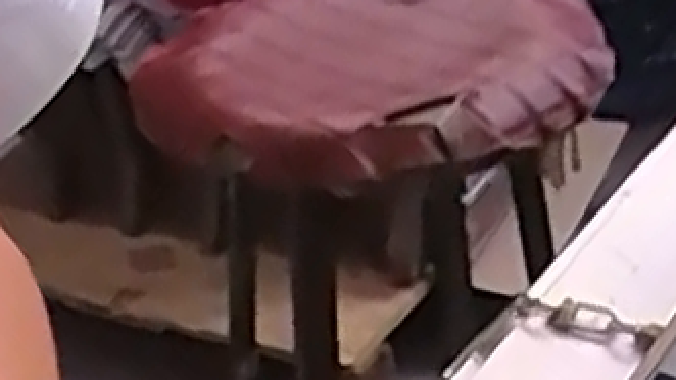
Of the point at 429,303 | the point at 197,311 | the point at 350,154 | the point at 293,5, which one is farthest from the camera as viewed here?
the point at 197,311

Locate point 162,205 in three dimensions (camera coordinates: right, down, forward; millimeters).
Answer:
(-231, 20, 1774)

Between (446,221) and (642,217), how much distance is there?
70.7 cm

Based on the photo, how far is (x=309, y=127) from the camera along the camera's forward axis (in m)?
0.925

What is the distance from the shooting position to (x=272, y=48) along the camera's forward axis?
3.494 ft

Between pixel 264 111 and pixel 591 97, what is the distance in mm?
234

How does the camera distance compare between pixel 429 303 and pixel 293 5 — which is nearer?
pixel 293 5

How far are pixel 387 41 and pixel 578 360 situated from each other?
626 mm

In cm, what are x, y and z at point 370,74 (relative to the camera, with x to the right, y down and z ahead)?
(2.4, -8.6, 101.0)

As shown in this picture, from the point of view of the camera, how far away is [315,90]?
0.970m

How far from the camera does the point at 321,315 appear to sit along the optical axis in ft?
3.357

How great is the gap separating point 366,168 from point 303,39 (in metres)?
0.211

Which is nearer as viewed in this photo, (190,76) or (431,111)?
(431,111)

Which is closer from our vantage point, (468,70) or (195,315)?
(468,70)

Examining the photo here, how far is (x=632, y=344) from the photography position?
1.483 ft

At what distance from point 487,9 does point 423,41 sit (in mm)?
61

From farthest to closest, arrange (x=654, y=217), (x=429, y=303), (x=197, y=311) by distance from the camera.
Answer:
(x=197, y=311)
(x=429, y=303)
(x=654, y=217)

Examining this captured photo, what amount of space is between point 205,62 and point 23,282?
0.686 m

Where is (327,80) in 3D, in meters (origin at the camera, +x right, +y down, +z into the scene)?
(-0.008, -0.079, 0.983)

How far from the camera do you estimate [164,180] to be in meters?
1.774

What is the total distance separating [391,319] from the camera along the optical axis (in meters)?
1.519

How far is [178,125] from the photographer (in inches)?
39.75

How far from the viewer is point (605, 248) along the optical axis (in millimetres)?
662
